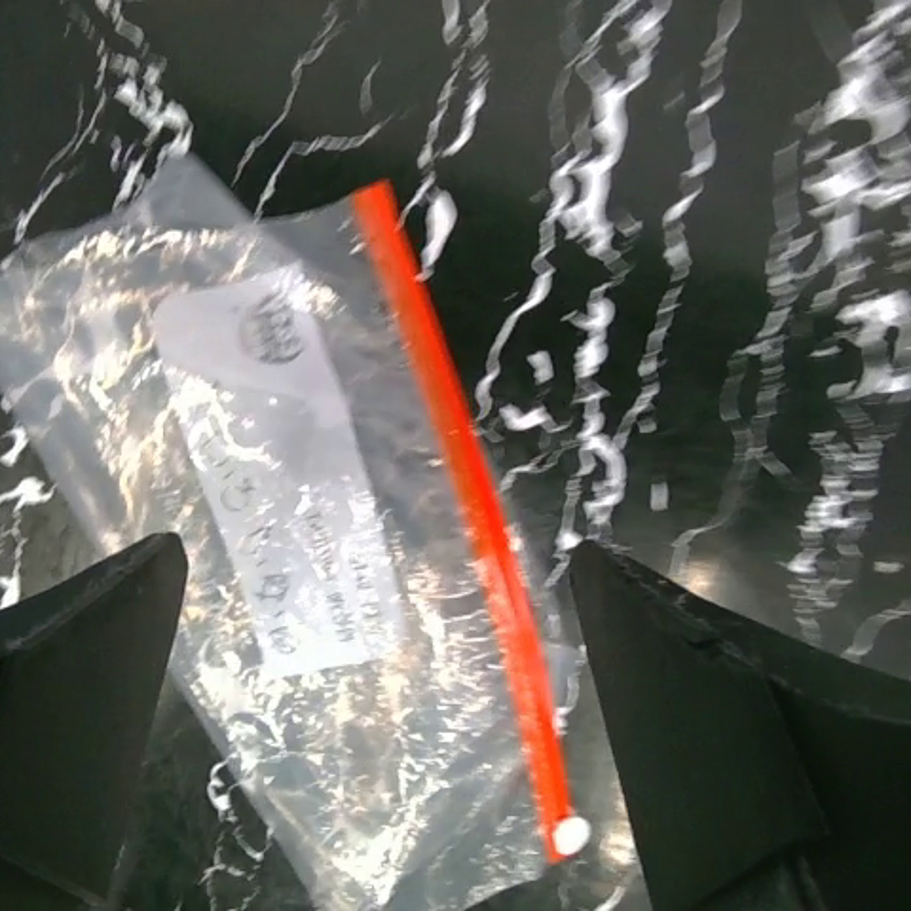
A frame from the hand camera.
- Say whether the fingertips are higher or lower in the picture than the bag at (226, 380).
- lower
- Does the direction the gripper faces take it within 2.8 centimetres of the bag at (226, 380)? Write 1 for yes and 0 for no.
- 0
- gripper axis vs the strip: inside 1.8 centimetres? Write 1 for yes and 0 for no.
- 1
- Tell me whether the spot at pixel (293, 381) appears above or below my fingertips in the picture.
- above
